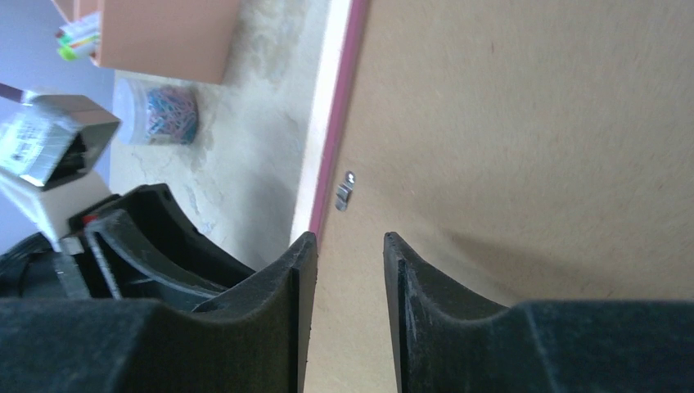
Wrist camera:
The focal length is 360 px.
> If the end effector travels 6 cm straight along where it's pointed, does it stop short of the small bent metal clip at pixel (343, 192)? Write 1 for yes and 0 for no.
0
